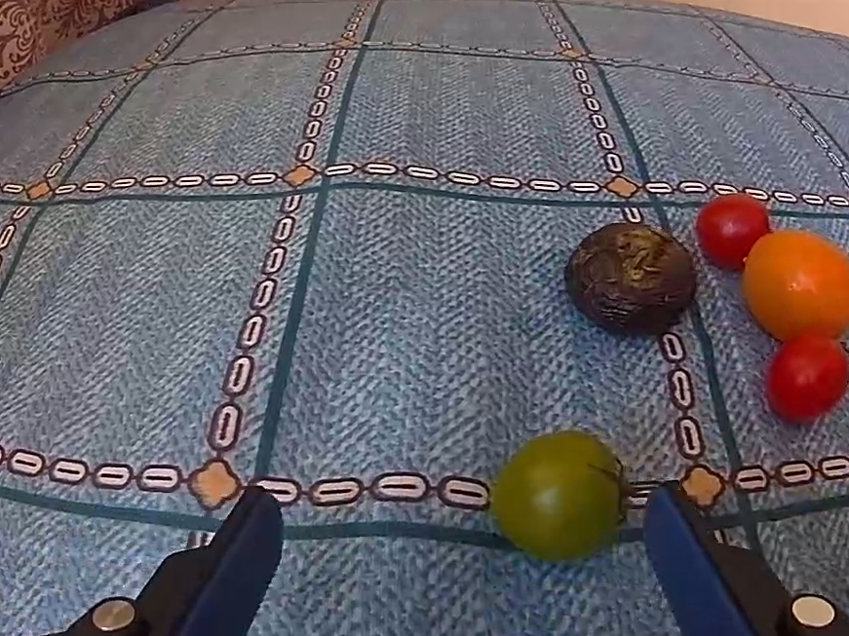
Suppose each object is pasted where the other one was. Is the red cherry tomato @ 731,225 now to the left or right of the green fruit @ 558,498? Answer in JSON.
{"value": "left"}
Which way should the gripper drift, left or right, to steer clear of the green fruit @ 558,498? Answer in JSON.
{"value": "left"}
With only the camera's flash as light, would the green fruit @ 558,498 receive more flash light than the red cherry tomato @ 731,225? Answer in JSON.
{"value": "yes"}
